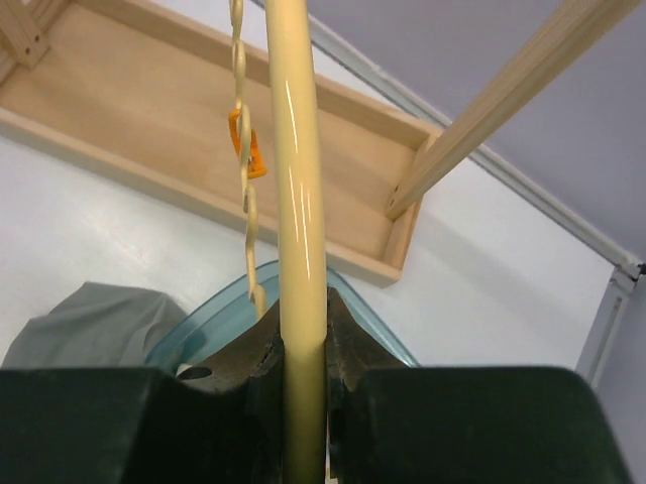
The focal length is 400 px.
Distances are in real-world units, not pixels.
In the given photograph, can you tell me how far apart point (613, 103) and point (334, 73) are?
38.1 centimetres

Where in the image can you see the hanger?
[297,152]

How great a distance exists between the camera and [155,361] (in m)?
0.377

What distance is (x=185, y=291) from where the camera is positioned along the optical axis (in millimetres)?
476

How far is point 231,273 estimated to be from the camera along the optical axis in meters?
0.494

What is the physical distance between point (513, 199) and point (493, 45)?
0.227 m

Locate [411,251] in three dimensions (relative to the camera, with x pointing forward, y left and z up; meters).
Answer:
(0.555, -0.120, -0.009)

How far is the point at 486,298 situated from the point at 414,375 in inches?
22.40

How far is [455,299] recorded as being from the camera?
1.791ft

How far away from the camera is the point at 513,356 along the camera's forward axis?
53.9 centimetres

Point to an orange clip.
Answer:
(256, 163)

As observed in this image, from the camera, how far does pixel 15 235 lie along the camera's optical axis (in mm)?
455

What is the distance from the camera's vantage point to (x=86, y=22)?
0.549 metres

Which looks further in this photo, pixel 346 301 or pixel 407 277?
pixel 407 277

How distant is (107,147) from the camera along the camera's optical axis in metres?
0.504

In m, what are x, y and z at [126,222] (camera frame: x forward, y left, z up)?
(0.485, 0.243, 0.028)

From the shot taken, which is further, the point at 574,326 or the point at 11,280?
the point at 574,326

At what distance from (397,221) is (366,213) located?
4.3cm

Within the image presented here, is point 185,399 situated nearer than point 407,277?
Yes
